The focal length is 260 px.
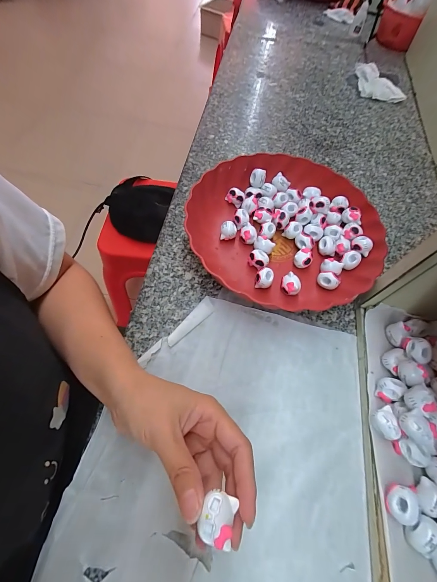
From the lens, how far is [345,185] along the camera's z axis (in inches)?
14.17

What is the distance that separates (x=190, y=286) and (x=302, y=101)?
514 mm

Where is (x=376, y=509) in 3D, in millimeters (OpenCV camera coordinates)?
(134, 186, 221)

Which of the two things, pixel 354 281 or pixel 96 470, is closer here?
pixel 96 470

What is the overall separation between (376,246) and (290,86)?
479mm

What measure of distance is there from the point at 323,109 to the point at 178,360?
1.944ft

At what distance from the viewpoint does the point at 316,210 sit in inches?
14.26

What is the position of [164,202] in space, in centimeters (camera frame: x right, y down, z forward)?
(-13.1, -21.5, 63.1)

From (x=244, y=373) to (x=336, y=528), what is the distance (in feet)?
0.475

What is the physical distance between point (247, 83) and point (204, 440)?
703 mm

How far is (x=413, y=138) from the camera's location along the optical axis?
522 millimetres

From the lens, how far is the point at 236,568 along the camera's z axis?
203 millimetres

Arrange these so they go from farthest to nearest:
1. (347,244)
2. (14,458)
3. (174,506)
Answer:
(347,244) → (174,506) → (14,458)

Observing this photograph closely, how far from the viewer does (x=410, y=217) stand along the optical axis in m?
0.412

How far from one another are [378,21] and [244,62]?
1.441 ft

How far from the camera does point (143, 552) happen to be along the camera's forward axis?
0.205 metres

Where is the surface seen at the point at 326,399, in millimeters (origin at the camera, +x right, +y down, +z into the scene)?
(113, 113, 271)

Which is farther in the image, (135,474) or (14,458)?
(135,474)

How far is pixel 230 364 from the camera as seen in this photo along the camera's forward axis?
0.906 ft

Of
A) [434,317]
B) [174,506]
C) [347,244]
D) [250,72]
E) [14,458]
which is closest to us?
[14,458]

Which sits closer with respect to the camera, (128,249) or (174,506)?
(174,506)

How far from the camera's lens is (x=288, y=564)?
0.682 feet

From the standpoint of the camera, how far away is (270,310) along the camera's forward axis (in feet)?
1.008
